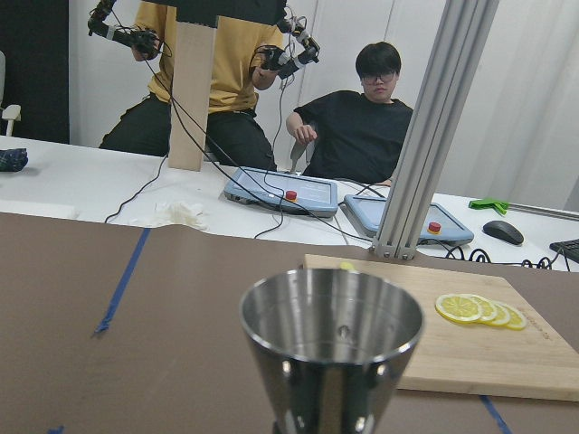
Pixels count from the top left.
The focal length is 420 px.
is the camera less than 77 in away from the spot at column 490, row 157 No.
I need to know: is the spot at column 166, row 359 nearer the camera than the spot at column 458, row 83 is? Yes.
I need to know which is nearer the camera, the spot at column 439, row 70 or the spot at column 561, row 287. Tell me briefly. Going with the spot at column 439, row 70.
quick check: the spot at column 116, row 389 or the spot at column 178, row 117 closer to cam? Tell me briefly. Should be the spot at column 116, row 389.
Next, the distance between the spot at column 178, row 117 and the spot at column 458, row 83. No need to be exact. Tell me briefly. Estimated: 31 in.
How far from the spot at column 439, row 70 is the spot at column 166, row 359? No need to be exact. Answer in a sentence. The distance is about 20 in.
